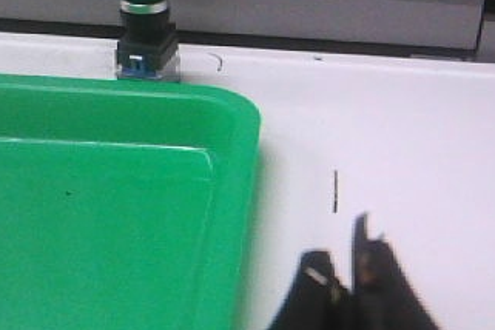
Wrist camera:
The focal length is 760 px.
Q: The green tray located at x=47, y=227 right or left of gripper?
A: left
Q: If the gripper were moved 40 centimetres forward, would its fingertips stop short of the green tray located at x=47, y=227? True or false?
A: false
